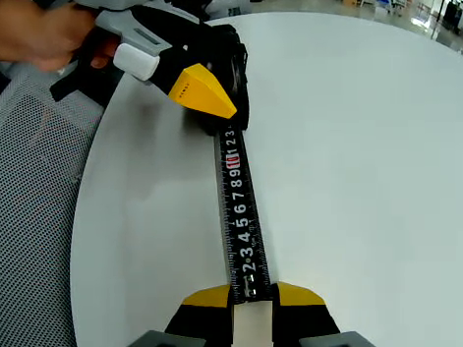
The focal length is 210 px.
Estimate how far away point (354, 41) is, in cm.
27.4
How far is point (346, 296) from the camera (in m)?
0.115
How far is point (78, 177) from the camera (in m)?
0.197
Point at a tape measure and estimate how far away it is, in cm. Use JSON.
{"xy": [250, 282], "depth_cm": 10.6}
